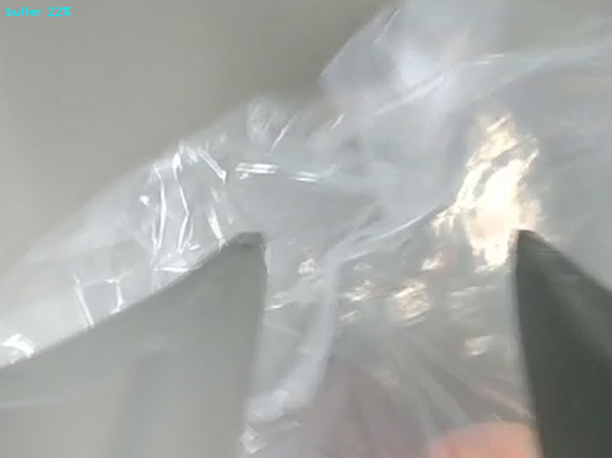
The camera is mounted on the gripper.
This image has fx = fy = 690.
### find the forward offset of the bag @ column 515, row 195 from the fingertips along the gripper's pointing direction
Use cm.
about 6.9 cm

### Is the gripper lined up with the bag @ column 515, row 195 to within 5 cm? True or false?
false

